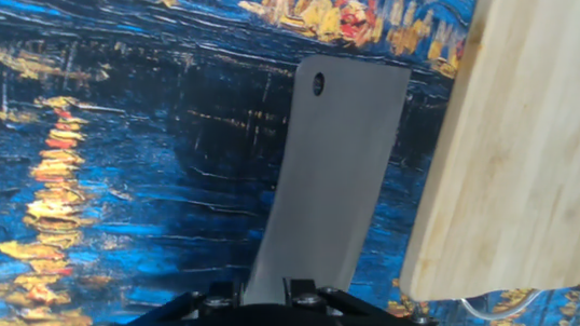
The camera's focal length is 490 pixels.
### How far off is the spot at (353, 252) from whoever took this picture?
about 31.4 cm

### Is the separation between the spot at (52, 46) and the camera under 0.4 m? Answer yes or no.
yes

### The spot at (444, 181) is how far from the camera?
about 32.3 cm

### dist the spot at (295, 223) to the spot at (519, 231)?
about 20.0 cm

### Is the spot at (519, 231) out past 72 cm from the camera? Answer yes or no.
no

